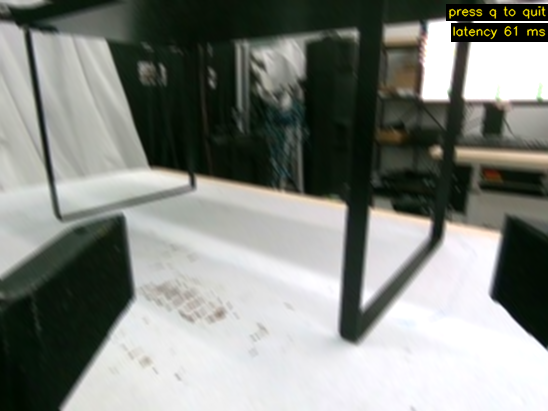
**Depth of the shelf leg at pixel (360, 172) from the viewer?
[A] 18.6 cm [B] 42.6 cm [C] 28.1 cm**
[A]

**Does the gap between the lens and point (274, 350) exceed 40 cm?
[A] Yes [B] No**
[B]

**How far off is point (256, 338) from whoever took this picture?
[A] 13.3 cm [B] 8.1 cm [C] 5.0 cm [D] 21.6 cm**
[D]

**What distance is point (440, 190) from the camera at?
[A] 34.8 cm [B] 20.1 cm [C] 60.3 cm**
[A]

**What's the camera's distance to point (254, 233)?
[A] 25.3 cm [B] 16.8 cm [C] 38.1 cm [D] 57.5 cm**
[C]

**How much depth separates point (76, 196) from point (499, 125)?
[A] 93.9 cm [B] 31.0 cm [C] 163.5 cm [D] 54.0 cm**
[A]

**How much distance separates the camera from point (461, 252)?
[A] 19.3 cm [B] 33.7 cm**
[B]

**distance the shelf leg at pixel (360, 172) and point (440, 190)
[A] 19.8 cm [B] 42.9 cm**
[A]

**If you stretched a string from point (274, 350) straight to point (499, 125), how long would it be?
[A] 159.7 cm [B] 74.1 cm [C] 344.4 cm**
[A]

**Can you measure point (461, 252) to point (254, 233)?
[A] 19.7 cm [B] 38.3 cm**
[A]

